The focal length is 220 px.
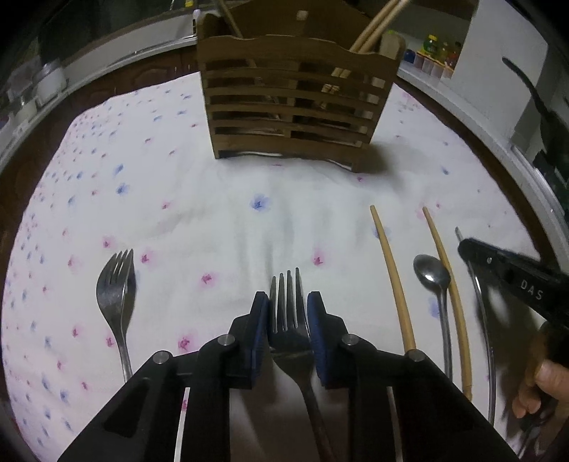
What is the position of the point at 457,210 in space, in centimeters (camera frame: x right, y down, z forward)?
(22.4, -3.5, 22.7)

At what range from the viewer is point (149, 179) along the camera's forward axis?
0.215 metres

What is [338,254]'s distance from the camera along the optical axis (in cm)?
18.1

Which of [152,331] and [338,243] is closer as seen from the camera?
[152,331]

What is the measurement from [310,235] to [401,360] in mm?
133

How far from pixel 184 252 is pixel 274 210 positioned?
86 millimetres

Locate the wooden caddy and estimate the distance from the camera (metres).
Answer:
(294,99), 0.174 metres

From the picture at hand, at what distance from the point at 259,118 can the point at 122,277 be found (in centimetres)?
18.8

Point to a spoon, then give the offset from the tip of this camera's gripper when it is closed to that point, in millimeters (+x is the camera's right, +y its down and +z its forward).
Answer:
(431, 275), offset (128, -1, 33)

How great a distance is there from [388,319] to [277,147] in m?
0.194

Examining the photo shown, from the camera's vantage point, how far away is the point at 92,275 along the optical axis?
0.148 m

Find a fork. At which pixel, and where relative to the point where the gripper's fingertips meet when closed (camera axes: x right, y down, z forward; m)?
(289, 302), offset (0.004, 0.006, 0.006)

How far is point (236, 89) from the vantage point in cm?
16.2

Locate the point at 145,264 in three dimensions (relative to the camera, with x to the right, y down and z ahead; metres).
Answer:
(-0.115, 0.023, 0.161)

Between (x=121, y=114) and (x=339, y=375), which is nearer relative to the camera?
(x=339, y=375)

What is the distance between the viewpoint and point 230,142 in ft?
0.706

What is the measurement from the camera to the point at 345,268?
174 millimetres

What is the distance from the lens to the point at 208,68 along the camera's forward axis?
0.141 meters

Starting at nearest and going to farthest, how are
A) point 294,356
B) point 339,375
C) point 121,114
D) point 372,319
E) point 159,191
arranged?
1. point 339,375
2. point 294,356
3. point 372,319
4. point 159,191
5. point 121,114

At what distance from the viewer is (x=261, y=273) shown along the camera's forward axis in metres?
0.168
